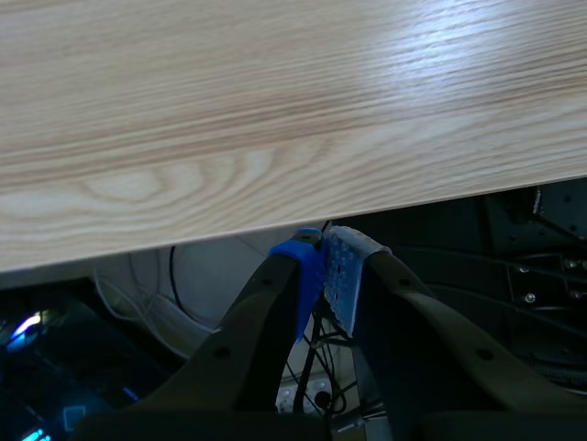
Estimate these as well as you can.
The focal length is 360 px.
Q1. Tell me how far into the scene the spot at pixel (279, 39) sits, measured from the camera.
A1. Somewhere near 16.3 cm.

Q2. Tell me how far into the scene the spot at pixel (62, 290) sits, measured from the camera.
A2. Somewhere near 82.9 cm.

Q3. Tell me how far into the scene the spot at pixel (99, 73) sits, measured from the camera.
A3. Somewhere near 16.8 cm.

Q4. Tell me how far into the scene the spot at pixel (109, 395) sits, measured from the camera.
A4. Somewhere near 69.8 cm.

